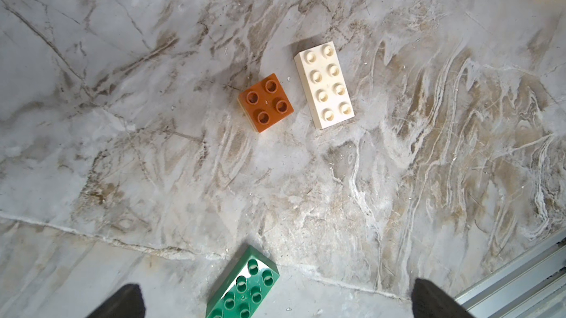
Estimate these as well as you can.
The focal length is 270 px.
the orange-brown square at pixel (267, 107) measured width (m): 0.03
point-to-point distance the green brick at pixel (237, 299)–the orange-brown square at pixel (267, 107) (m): 0.15
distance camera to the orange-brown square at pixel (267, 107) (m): 0.21
